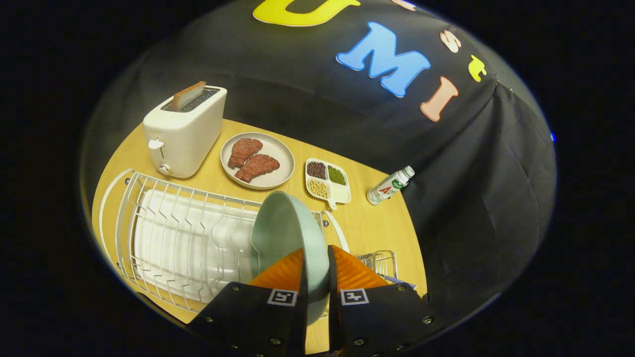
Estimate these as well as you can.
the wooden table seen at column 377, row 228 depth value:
19.3 inches.
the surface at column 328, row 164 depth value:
21.4 inches.
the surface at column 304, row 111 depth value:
21.2 inches.
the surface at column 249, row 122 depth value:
20.8 inches.
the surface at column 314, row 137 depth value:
25.8 inches.
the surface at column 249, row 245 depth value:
10.3 inches.
